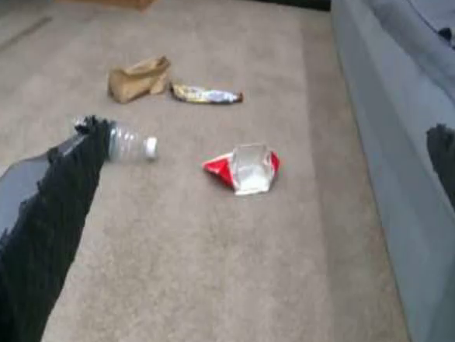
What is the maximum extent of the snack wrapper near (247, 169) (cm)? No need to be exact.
close to 14 cm
